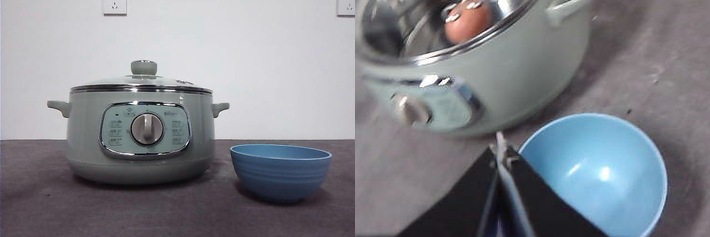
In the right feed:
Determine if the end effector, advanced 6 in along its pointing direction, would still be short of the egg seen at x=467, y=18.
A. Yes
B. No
A
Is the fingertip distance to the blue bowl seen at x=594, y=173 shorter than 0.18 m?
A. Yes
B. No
B
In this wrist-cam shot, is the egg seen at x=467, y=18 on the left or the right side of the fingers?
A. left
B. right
A
